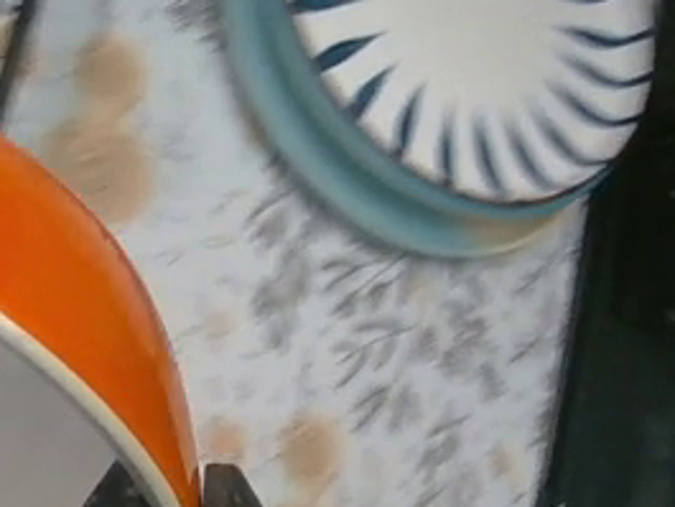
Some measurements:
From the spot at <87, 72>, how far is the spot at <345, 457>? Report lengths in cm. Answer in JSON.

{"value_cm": 18.8}

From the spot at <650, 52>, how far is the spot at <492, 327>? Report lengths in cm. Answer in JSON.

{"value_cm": 16.0}

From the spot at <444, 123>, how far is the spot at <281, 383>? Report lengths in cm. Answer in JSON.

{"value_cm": 13.5}

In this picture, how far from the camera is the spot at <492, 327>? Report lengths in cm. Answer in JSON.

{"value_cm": 47.1}

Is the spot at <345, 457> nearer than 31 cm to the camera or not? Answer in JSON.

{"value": false}

